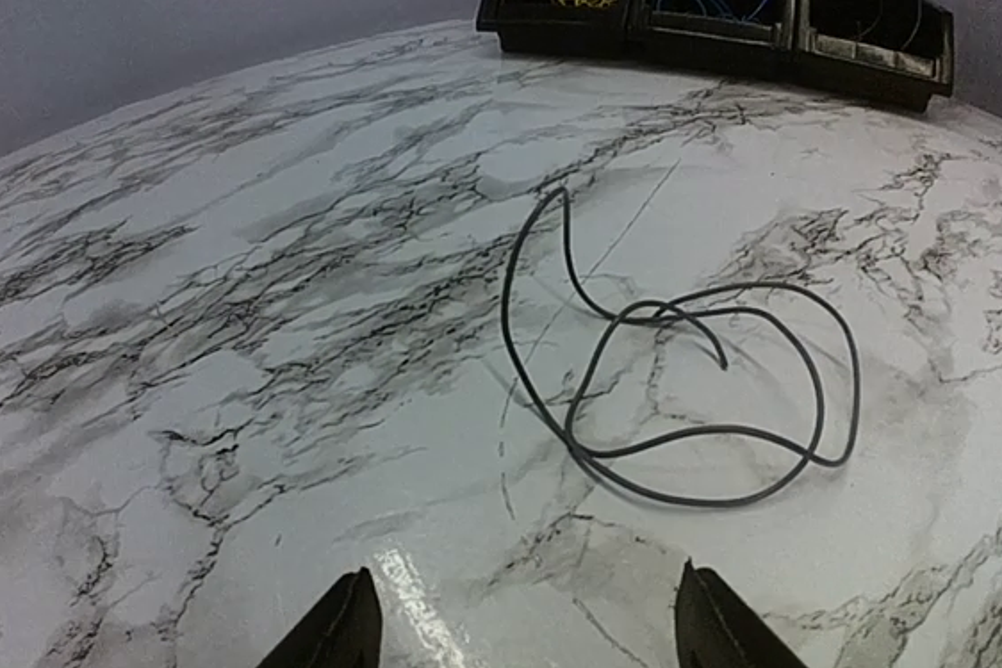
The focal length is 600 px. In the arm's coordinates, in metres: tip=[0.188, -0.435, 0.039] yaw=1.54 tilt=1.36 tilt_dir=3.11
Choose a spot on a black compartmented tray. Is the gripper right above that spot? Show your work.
Black compartmented tray: pixel (680, 29)
Spot straight below the gripper: (530, 654)
Error right in the image ≈ 0.112 m
Error up in the image ≈ 0.385 m
Image right, in the arm's axes = (cos(yaw), sin(yaw)) = (cos(1.54), sin(1.54)) = (0.031, 1.000)
Image up, in the arm's axes = (-sin(yaw), cos(yaw)) = (-1.000, 0.031)
Move = error right × image right + error up × image up = 0.112 × (0.031, 1.000) + 0.385 × (-1.000, 0.031) = (-0.382, 0.124) m
Target = tip + move = (0.188, -0.435) + (-0.382, 0.124) = (-0.194, -0.311) m
Distance to move = √((-0.382)² + 0.124²) = 0.402 m
Lined up (within 0.02 m)? 0.402 ≥ 0.02, so no
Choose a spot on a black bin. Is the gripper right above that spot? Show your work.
Black bin: pixel (901, 65)
Spot straight below the gripper: (530, 654)
Error right in the image ≈ 0.263 m
Error up in the image ≈ 0.326 m
Image right, in the arm's axes = (cos(yaw), sin(yaw)) = (cos(1.54), sin(1.54)) = (0.031, 1.000)
Image up, in the arm's axes = (-sin(yaw), cos(yaw)) = (-1.000, 0.031)
Move = error right × image right + error up × image up = 0.263 × (0.031, 1.000) + 0.326 × (-1.000, 0.031) = (-0.318, 0.273) m
Target = tip + move = (0.188, -0.435) + (-0.318, 0.273) = (-0.130, -0.162) m
Distance to move = √((-0.318)² + 0.273²) = 0.419 m
Lined up (within 0.02 m)? 0.419 ≥ 0.02, so no
